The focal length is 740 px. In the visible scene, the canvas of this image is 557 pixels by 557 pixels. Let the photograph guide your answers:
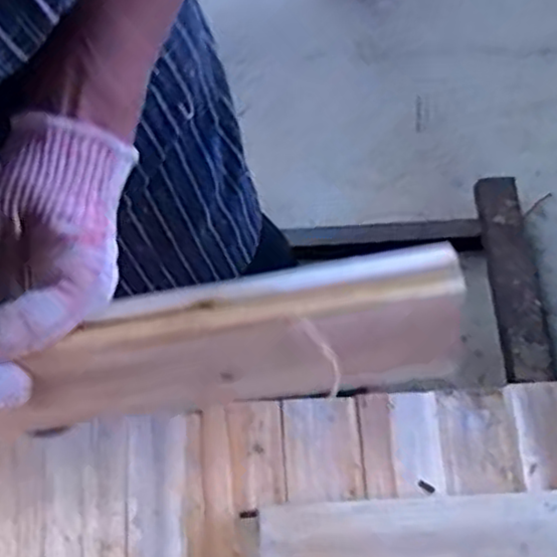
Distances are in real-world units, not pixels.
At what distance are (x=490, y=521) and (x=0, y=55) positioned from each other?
37.0 centimetres

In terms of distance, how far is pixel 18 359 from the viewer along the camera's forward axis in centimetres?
35.3

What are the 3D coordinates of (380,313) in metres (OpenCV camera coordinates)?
(0.050, 0.018, 0.376)

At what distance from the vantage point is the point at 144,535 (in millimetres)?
456

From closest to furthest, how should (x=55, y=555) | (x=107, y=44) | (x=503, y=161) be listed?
(x=107, y=44) < (x=55, y=555) < (x=503, y=161)

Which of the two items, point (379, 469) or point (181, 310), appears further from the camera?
point (379, 469)

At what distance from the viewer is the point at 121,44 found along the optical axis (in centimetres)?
37.2

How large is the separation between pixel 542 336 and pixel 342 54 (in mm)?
673

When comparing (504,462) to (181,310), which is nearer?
(181,310)

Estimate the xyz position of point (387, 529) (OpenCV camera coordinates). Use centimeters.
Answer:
(6.5, 15.1, 44.2)

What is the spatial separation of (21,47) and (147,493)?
0.919 ft

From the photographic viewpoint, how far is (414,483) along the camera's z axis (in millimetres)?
483

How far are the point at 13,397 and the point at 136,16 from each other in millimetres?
196

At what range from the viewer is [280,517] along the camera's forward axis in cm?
44.4

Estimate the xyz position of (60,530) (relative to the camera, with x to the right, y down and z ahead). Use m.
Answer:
(-0.138, 0.160, 0.451)

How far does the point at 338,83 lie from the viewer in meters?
1.48

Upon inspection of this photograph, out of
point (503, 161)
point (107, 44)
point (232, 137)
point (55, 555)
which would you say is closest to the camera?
point (107, 44)

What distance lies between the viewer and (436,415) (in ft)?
1.66

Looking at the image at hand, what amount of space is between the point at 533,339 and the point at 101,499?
0.90 m

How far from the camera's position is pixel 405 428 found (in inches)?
19.59

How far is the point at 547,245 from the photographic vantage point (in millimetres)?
1373
